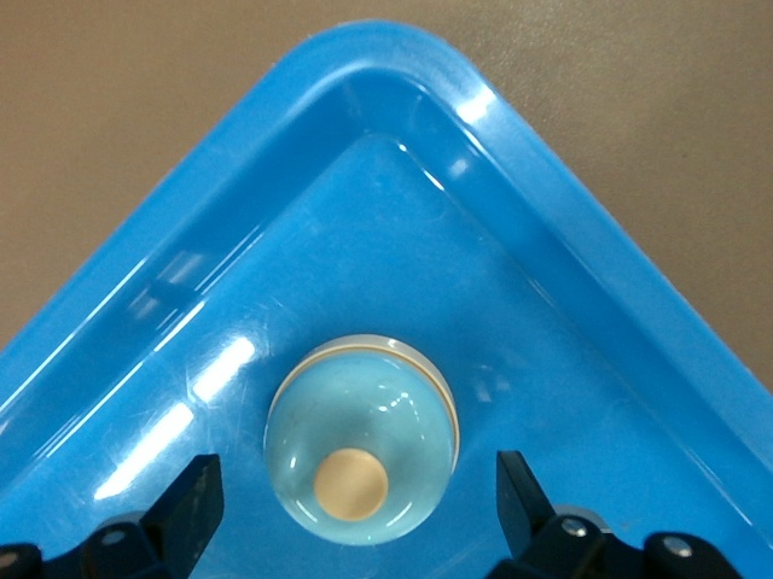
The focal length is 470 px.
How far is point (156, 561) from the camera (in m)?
0.091
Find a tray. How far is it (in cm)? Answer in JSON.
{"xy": [375, 196], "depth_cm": 15.7}
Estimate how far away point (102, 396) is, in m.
0.166
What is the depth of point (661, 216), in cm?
15.6
